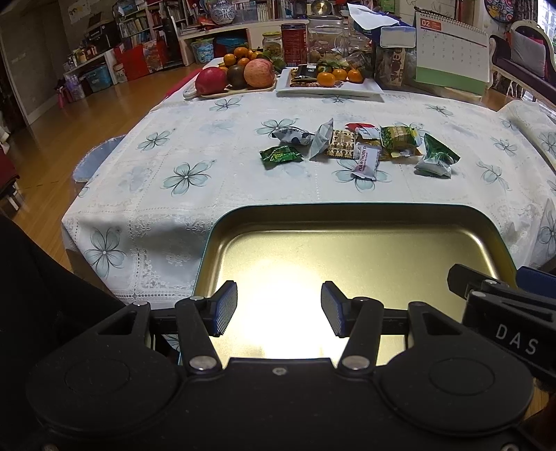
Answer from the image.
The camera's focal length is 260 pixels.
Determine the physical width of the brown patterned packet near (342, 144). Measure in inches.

1.5 inches

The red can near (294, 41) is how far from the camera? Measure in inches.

24.8 inches

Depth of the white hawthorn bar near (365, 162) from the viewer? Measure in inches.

13.3 inches

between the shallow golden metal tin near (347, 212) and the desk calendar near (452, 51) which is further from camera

the desk calendar

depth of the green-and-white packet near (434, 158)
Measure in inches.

12.8 inches

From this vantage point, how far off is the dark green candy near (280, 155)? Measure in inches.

14.3 inches

